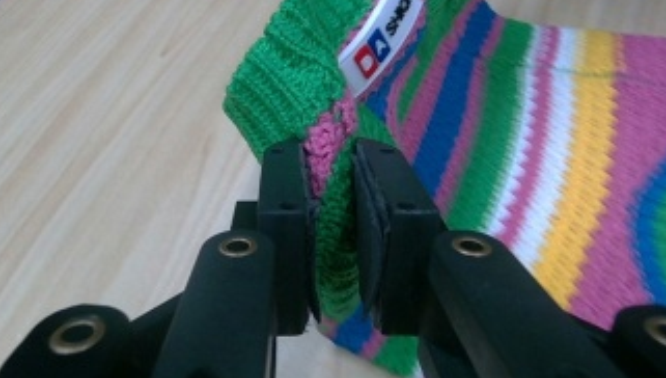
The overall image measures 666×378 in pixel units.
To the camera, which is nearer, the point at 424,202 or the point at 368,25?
the point at 424,202

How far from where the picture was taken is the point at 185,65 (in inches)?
9.83

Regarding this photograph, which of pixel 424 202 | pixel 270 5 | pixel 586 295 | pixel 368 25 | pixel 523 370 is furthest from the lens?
pixel 270 5

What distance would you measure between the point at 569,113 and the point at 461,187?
0.178 ft

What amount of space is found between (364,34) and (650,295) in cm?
12.5

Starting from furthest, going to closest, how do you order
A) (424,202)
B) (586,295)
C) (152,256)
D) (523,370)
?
(152,256), (586,295), (424,202), (523,370)

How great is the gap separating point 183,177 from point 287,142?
0.126 metres

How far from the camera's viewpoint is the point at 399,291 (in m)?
0.083

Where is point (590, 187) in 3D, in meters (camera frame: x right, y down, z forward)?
(0.093, 0.000, 0.172)

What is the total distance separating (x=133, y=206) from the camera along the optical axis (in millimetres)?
210

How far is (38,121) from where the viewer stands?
0.248m

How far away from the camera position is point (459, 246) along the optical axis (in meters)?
0.075

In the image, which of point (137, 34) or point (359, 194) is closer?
point (359, 194)

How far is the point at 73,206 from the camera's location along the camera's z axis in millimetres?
216

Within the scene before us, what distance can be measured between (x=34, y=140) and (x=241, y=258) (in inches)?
9.20

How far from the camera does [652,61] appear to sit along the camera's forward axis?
192 millimetres

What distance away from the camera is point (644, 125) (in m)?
0.179

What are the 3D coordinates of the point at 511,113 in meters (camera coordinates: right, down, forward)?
(0.073, -0.031, 0.192)

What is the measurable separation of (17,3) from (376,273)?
361 mm

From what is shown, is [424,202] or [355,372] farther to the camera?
[355,372]

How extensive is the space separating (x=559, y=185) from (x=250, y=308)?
0.486 ft

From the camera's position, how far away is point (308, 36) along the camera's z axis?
0.104 metres

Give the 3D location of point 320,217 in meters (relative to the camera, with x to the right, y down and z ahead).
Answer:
(-0.003, 0.006, 0.099)
